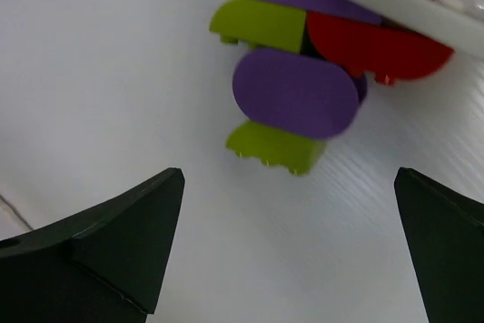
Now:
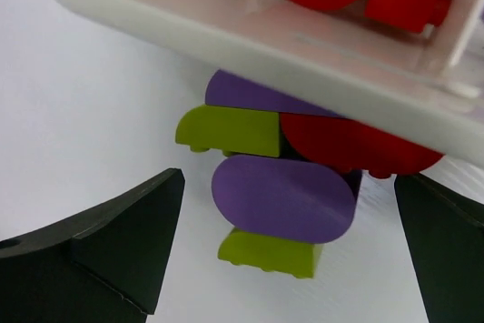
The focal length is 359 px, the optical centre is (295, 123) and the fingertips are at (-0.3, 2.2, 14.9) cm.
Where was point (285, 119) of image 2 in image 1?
[311, 19]
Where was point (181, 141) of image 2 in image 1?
[214, 29]
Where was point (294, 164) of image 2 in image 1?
[311, 62]
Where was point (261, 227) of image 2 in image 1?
[271, 119]
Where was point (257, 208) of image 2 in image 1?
[270, 101]
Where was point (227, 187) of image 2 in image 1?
[247, 79]
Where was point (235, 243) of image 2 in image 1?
[244, 134]
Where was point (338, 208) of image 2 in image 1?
[342, 108]
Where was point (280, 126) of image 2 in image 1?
[305, 25]
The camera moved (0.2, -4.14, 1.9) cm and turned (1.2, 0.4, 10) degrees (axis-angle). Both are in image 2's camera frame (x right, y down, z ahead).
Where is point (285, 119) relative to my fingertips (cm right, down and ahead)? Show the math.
Same point in image 1: (311, 19)
Lens distortion: small
Corrected for the turn = (311, 19) rotated by (-1.2, -0.4, -10) degrees = (291, 26)
Parallax in y = 26 - 119 = -93 px
Pixels from centre = 26 - 123 = -97 px
Depth = (focal length * move down - pixels from centre * move ahead) / parallax = (359 * (-4.14) - (-97) * 1.9) / (-93) = (-1486.26 - (-184.3)) / (-93) = -1301.96 / (-93) = 14.0 cm
Right of the camera = (x - centre x) * depth / focal length = (285 - 295) * 14.0 / 359 = -0.4 cm
Down from the camera = (y - centre y) * depth / focal length = (119 - 123) * 14.0 / 359 = -0.2 cm
Offset = (right, down, depth) - fingertips = (-0.4, -0.2, 14.0) - (-0.3, 2.2, 14.9) = (-0.1, -2.4, -0.9) cm
Between the fingers? no
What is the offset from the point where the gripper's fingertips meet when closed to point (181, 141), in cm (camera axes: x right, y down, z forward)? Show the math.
Same point in image 1: (214, 29)
Lens distortion: small
Corrected for the turn = (214, 29) rotated by (-1.2, -0.4, -10) degrees = (197, 52)
Parallax in y = 52 - 141 = -89 px
Pixels from centre = 52 - 123 = -71 px
Depth = (focal length * move down - pixels from centre * move ahead) / parallax = (359 * (-4.14) - (-71) * 1.9) / (-89) = (-1486.26 - (-134.9)) / (-89) = -1351.36 / (-89) = 15.2 cm
Right of the camera = (x - centre x) * depth / focal length = (181 - 295) * 15.2 / 359 = -4.8 cm
Down from the camera = (y - centre y) * depth / focal length = (141 - 123) * 15.2 / 359 = 0.8 cm
Offset = (right, down, depth) - fingertips = (-4.8, 0.8, 15.2) - (-0.3, 2.2, 14.9) = (-4.5, -1.4, 0.3) cm
Between the fingers? maybe
